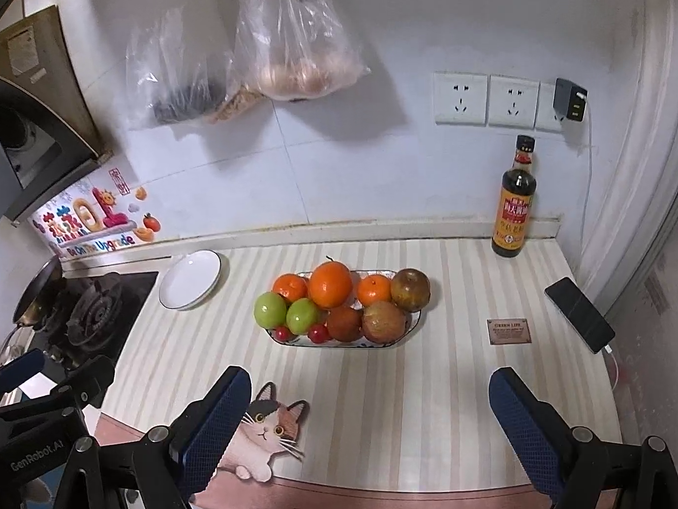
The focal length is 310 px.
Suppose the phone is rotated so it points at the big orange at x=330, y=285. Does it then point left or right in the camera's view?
left
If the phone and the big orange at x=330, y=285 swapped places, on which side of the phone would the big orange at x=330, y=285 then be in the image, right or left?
right
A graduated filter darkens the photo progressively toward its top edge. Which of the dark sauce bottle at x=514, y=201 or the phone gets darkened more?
the dark sauce bottle
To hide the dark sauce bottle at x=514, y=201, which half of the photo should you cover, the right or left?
right
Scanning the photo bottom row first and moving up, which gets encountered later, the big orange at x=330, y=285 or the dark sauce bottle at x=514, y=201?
the dark sauce bottle
